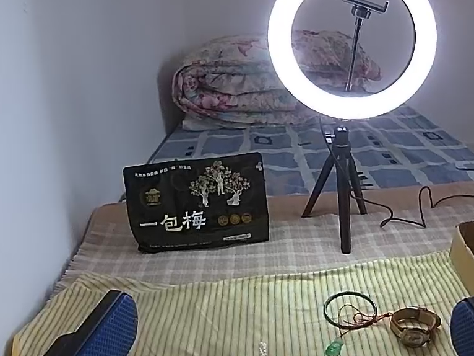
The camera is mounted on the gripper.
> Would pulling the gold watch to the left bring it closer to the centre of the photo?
yes
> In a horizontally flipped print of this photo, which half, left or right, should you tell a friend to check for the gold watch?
left
